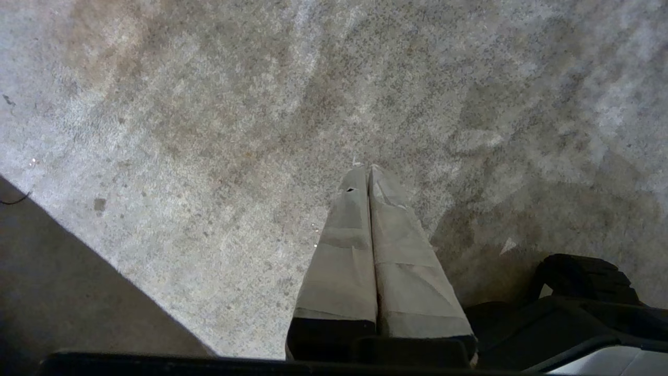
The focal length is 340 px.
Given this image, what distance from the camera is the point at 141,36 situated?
459 mm

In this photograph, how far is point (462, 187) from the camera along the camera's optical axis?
1.621ft

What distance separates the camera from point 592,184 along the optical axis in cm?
48.7

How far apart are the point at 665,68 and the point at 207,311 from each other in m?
0.751

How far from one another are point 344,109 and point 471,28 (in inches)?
7.82

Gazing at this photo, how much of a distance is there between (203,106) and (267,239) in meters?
0.216

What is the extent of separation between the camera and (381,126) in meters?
0.478

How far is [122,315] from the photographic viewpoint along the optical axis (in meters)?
0.556

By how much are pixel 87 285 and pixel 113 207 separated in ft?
0.481

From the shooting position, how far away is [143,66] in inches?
18.43

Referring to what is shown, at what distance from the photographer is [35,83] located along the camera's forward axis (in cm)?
47.9

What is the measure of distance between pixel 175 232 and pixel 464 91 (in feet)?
1.553

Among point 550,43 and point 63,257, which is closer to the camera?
point 550,43

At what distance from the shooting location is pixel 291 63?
0.462 m

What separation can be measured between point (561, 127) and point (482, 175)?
0.409ft

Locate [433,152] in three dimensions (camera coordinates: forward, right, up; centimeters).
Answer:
(48.4, 14.3, 5.7)

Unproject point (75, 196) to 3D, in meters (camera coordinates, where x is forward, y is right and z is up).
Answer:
(0.514, -0.395, -0.006)

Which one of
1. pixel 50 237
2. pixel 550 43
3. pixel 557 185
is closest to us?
pixel 550 43

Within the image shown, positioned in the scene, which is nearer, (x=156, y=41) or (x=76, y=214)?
(x=156, y=41)

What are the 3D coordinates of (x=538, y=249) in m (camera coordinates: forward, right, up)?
(0.512, 0.314, -0.088)

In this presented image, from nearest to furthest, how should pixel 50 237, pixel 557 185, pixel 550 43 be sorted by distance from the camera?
1. pixel 550 43
2. pixel 557 185
3. pixel 50 237

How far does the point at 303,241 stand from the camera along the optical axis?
51.9 cm

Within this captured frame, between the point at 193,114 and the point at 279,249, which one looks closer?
the point at 193,114
